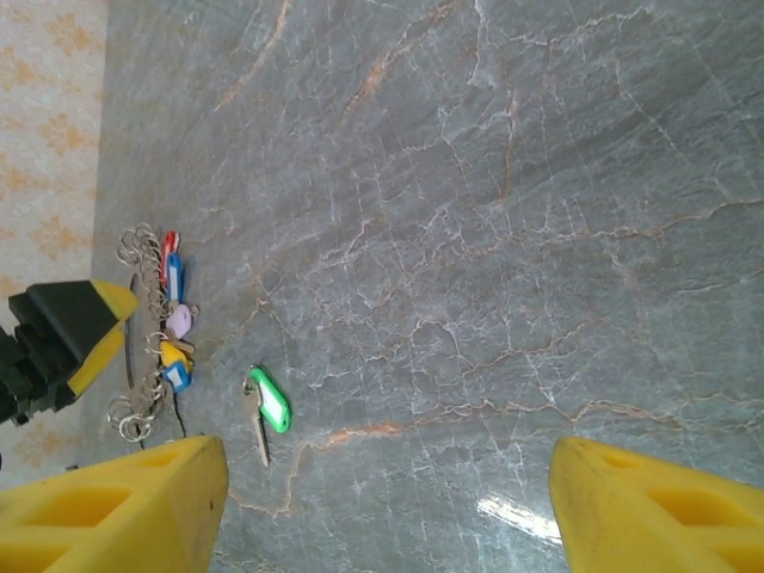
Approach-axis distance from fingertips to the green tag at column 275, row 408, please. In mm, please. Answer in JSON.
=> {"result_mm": 144}
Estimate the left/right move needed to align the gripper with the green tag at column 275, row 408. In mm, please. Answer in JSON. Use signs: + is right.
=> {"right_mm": -66}
